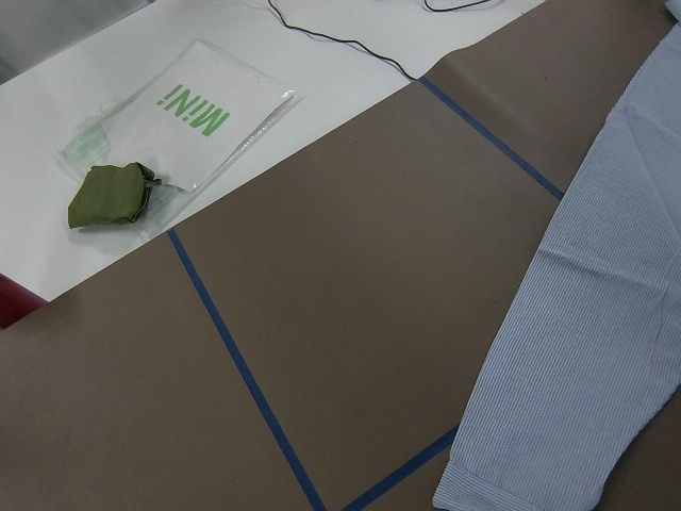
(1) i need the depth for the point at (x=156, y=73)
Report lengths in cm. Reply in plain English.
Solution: In this image, the depth of the point at (x=156, y=73) is roughly 96.8 centimetres.
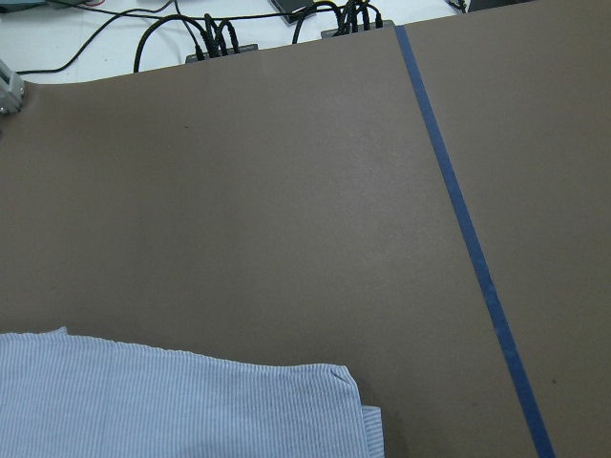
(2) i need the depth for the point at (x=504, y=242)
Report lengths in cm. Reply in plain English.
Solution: In this image, the depth of the point at (x=504, y=242) is roughly 33.1 centimetres.
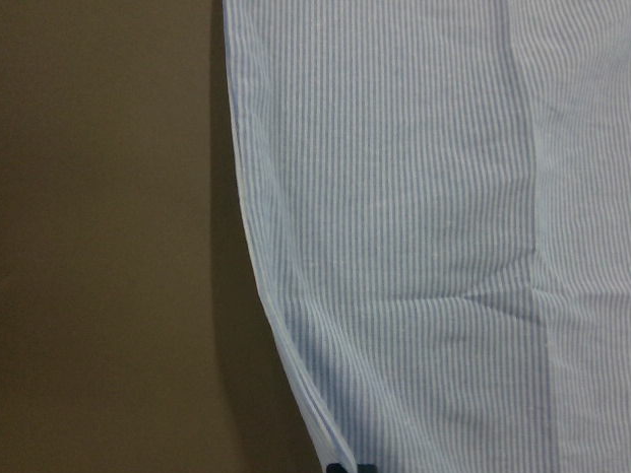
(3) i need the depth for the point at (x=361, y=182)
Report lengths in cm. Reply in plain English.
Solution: In this image, the depth of the point at (x=361, y=182) is roughly 19.9 centimetres.
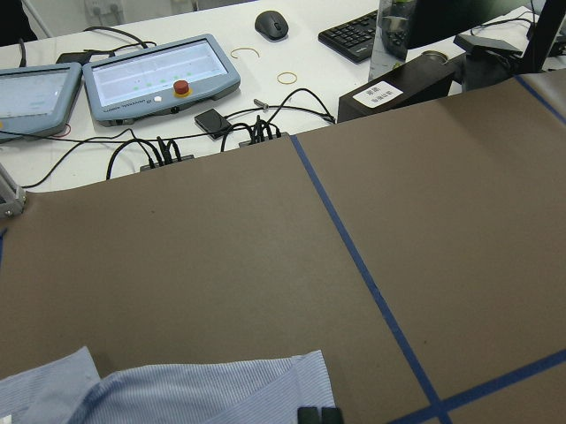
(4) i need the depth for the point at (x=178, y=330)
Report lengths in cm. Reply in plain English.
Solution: In this image, the depth of the point at (x=178, y=330) is roughly 41.8 centimetres.
